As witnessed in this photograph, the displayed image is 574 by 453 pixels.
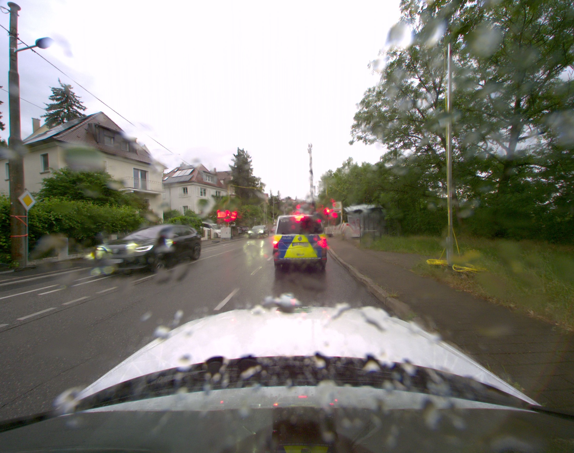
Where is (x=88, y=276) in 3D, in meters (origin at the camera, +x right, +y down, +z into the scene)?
(-6.40, 1.60, 6.78)

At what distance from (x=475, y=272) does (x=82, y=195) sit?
1918cm

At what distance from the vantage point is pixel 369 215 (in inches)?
742

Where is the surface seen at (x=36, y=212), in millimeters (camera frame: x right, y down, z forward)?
(-9918, -478, 8361)

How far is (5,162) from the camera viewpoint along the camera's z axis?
19.1 meters

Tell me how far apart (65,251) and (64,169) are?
8.78 meters

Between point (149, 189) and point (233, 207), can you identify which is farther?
point (233, 207)

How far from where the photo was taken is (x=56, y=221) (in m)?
9.20

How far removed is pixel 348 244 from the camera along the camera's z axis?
1494 centimetres

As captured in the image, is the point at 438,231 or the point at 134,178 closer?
the point at 438,231

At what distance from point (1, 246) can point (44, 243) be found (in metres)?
1.32

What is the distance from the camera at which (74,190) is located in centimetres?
1325

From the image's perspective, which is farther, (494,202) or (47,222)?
(494,202)

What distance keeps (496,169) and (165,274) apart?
1837cm

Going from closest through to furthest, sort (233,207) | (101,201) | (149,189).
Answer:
(101,201), (149,189), (233,207)

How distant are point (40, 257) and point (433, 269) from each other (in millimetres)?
13884

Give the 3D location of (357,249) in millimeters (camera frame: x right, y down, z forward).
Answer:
(3754, 1347, 12054)

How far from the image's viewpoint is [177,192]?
3535cm

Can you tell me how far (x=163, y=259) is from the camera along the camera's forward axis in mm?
7541

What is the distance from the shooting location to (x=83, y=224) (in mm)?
10316

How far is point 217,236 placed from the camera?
26.8m

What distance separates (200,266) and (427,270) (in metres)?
7.50

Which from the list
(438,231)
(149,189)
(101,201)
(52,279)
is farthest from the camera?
(149,189)
